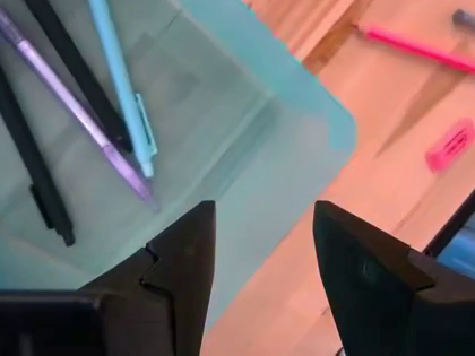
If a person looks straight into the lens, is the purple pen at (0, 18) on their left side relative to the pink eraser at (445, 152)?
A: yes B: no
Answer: B
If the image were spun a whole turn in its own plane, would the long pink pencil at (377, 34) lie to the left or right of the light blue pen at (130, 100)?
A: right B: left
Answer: A
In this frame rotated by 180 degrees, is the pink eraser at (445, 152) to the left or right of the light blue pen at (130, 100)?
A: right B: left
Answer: B
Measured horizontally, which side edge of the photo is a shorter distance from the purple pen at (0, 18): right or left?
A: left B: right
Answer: A
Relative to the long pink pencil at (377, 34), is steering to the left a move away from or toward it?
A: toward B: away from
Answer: B
